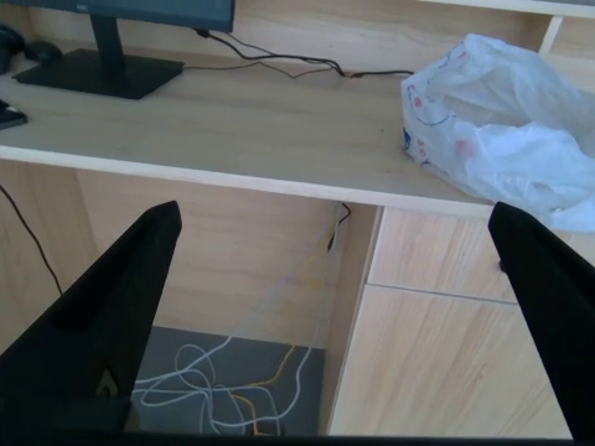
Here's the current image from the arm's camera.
Question: Judging by depth only, is pixel 579,177 nearer to the viewer than pixel 427,62? Yes or no?
Answer: yes

Question: Please tell me the depth of pixel 246,196 as seen from the camera. (in cm) A rough figure will do. Write numbers in words.
Answer: one hundred four centimetres

Question: Estimate how far from the lens pixel 591,208 is. (in cm) A rough figure will do. Write numbers in words.
Answer: forty centimetres

Question: Tell me which of pixel 228,322 and pixel 308,237 sits nearer to the lens.
Answer: pixel 308,237

Question: what is distance of pixel 480,378 to the camera
(in cm) A rough figure will do. Write numbers in words.
Answer: sixty-three centimetres

Question: So how far is pixel 591,208 from pixel 308,237 in cm? A rough figure will do. Write numbers in words.
Answer: seventy-four centimetres

Question: Say how far pixel 228,322 is from pixel 480,378. (in cm) A rough figure will do. Write numbers in words.
Answer: eighty-seven centimetres

